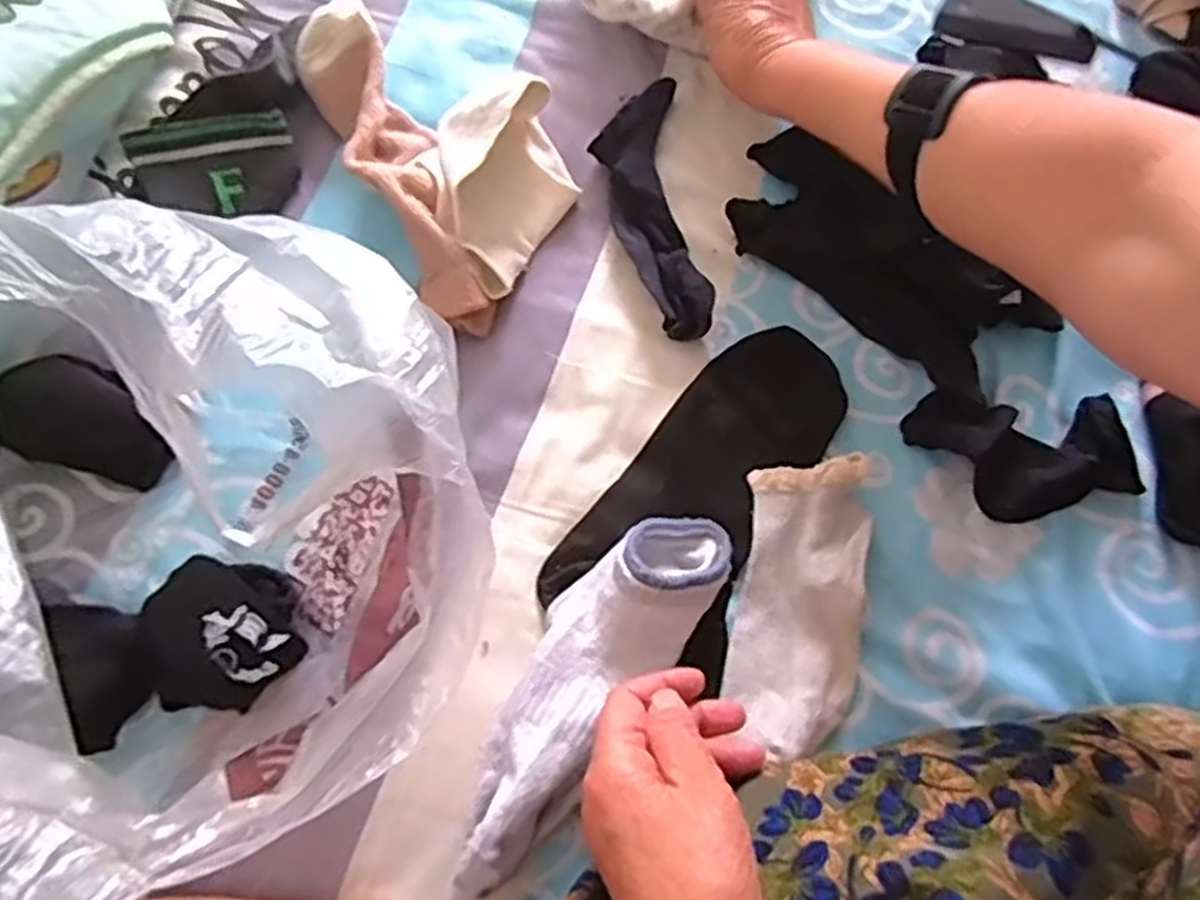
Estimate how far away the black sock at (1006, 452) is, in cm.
45.2
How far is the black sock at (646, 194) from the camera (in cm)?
50.0
